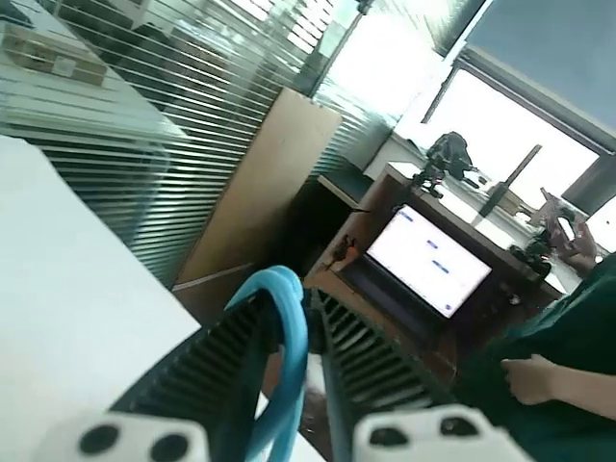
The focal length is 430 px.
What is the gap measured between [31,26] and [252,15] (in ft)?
1.535

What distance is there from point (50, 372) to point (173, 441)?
16.13 inches

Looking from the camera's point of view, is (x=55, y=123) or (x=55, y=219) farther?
(x=55, y=123)

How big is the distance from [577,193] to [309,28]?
4.741 ft

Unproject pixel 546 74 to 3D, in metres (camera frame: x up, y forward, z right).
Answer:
(0.688, 1.911, 1.001)

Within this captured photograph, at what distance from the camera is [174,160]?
1055 millimetres

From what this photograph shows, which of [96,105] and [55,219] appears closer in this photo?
[55,219]

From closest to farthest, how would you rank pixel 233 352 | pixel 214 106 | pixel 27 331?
1. pixel 233 352
2. pixel 27 331
3. pixel 214 106

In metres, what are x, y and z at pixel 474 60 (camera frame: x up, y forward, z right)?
(0.792, 2.016, 0.726)

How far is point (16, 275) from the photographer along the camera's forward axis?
466mm

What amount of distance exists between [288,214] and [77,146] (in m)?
0.927

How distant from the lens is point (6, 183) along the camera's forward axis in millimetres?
575

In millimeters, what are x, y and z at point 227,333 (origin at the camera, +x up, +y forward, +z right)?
(-25, 106, -22)

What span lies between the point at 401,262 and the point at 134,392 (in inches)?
53.68

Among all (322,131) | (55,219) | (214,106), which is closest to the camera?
(55,219)

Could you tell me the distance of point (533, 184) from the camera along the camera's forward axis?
80.00 inches

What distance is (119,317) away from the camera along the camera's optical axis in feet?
1.648

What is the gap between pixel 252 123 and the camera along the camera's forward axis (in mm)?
1204

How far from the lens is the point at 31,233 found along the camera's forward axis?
20.80 inches

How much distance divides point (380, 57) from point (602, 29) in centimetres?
102.0

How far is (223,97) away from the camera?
1.063 meters

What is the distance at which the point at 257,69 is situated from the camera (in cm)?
109.6

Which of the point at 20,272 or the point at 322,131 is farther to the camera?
the point at 322,131
